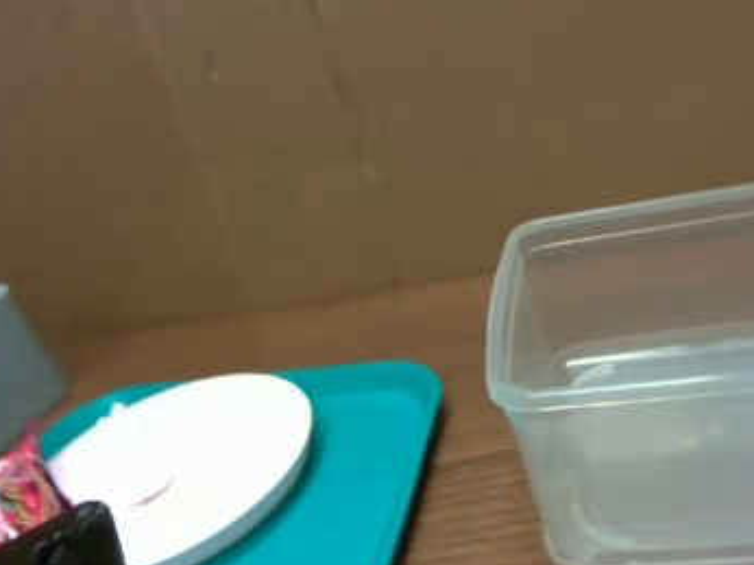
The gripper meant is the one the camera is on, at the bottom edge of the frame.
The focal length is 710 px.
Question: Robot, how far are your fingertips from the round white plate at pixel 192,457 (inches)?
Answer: 16.4 inches

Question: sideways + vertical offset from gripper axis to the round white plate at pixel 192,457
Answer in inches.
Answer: left: 6.9 inches, then down: 8.9 inches

